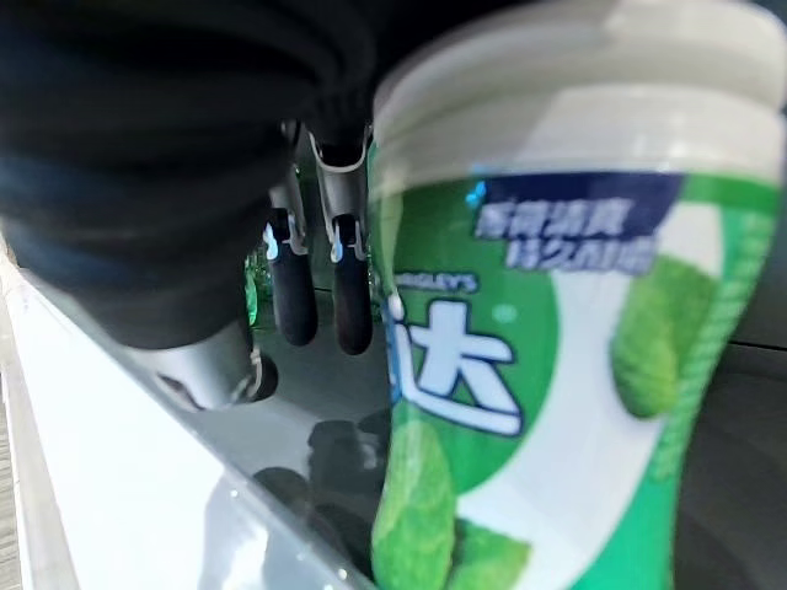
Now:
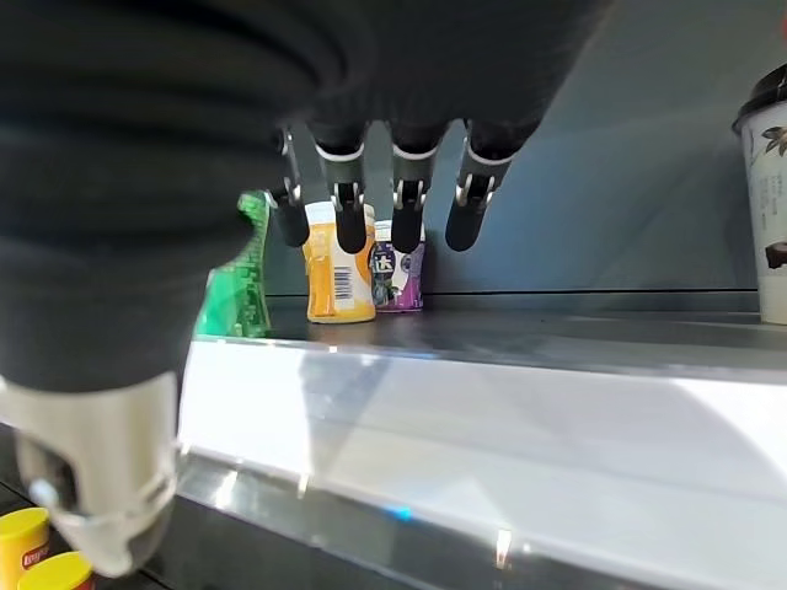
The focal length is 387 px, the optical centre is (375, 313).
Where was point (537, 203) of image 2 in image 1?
out of view
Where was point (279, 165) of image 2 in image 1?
on the gripper
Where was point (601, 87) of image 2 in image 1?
out of view
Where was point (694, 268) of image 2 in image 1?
out of view
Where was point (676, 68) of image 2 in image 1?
out of view
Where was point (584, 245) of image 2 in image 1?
out of view
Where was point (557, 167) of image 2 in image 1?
out of view
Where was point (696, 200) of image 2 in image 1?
out of view
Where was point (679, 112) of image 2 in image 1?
out of view
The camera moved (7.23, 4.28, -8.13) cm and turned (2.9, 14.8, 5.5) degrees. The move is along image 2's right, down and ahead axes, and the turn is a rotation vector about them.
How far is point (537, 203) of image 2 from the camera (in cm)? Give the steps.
Same point in image 1: out of view, so can't triangulate
Depth by eye ≈ 34.8 cm
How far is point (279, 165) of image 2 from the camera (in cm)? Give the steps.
Same point in image 1: it moves with the camera, so can't triangulate
Depth by eye ≈ 6.3 cm
